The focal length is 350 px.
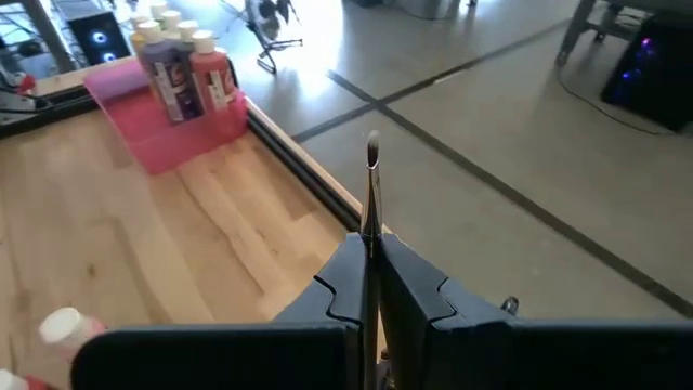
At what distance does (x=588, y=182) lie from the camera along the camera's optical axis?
1681mm

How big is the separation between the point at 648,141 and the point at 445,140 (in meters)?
1.098

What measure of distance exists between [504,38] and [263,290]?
10.019 ft

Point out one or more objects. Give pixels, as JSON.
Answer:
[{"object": "thin paintbrush", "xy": [371, 200]}]

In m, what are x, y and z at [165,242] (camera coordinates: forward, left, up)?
(0.438, 0.224, -0.063)

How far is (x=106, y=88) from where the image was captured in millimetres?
630

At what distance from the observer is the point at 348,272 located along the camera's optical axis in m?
0.078

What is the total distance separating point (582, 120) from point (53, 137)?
238.3cm

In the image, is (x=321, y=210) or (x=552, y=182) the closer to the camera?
(x=321, y=210)

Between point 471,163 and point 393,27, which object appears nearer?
point 471,163

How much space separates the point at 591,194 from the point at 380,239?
1.906m

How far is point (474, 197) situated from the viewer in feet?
5.315

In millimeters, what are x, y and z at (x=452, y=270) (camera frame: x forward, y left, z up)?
(1356, -415, -302)

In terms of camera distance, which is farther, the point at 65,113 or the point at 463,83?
the point at 463,83

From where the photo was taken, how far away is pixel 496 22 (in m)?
2.997

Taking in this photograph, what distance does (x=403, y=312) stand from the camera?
0.244 ft

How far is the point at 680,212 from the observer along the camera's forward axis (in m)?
1.542

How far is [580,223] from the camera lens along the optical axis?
1.510 metres
